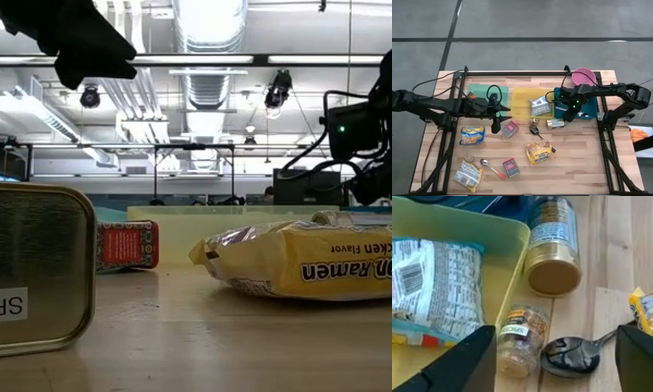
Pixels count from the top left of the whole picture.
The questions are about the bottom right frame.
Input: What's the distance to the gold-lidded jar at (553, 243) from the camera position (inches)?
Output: 14.5 inches
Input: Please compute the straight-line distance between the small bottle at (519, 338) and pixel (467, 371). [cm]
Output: 24.3 centimetres
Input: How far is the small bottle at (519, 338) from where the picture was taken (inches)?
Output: 12.5 inches
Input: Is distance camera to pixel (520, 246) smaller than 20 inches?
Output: yes
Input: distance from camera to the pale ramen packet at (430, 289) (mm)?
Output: 323 millimetres
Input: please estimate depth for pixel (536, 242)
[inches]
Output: 14.7 inches
